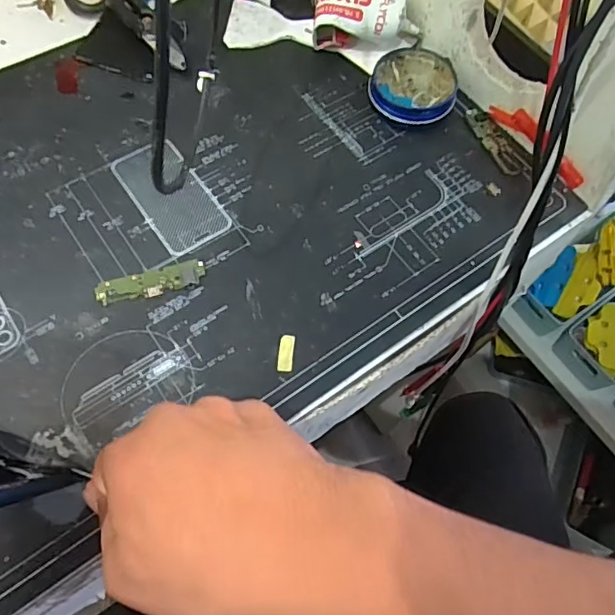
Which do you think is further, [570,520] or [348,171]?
[570,520]

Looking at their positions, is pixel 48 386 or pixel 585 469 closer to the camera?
pixel 48 386

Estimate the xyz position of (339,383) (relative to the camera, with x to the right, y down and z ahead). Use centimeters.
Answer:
(1.9, 4.5, 31.2)

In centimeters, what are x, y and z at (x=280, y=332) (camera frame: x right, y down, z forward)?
(-1.6, 1.5, 32.2)

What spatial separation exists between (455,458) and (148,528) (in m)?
0.457

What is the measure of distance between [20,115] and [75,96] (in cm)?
4.1

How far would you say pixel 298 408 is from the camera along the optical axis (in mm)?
306

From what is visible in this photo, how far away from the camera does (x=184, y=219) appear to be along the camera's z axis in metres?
0.351

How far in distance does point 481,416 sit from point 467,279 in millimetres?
302

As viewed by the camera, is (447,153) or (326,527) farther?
(447,153)

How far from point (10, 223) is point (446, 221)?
0.289 m

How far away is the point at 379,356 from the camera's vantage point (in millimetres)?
319

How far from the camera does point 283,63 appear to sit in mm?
416

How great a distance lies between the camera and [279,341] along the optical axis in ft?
1.045

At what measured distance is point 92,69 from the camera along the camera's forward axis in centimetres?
40.1

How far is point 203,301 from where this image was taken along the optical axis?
0.326m

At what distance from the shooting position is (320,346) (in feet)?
1.043

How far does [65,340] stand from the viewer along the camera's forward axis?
31.0 cm

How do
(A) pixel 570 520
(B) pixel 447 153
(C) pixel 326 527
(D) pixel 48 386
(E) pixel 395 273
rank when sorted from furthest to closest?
1. (A) pixel 570 520
2. (B) pixel 447 153
3. (E) pixel 395 273
4. (D) pixel 48 386
5. (C) pixel 326 527

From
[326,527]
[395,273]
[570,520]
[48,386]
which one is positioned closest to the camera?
[326,527]

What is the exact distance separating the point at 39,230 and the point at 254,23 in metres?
0.240

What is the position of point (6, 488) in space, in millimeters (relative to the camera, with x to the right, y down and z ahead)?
(-119, 72, 209)

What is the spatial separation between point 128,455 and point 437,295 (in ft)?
0.690
